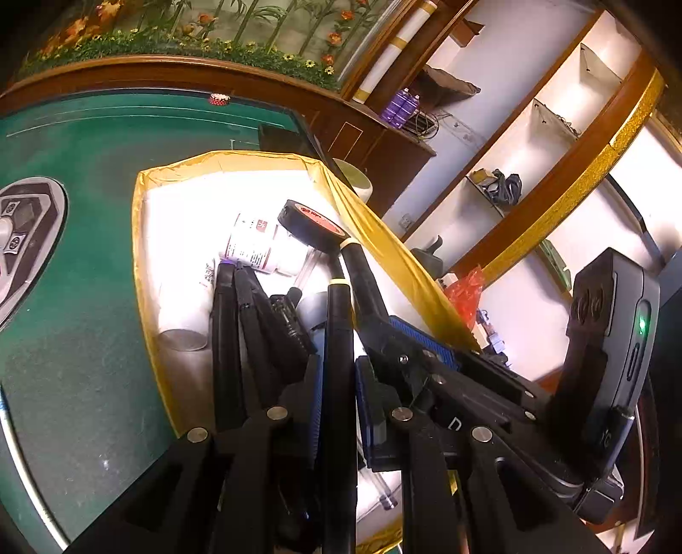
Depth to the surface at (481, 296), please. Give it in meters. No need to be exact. 1.08 metres
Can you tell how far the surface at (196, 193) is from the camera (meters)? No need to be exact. 0.17 metres
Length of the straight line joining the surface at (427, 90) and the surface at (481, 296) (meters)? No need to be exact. 1.12 metres
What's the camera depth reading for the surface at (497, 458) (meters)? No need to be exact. 0.05 metres
